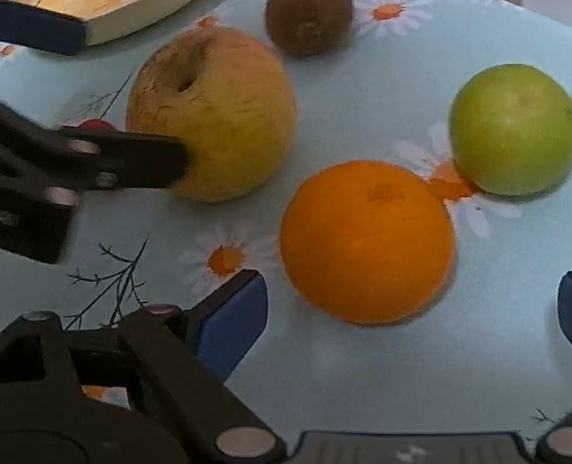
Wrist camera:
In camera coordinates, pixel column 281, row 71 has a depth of 0.22 m.
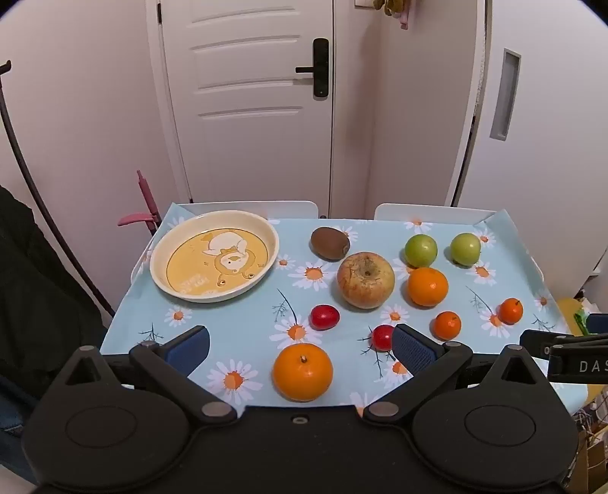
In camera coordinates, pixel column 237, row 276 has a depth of 0.40 m.
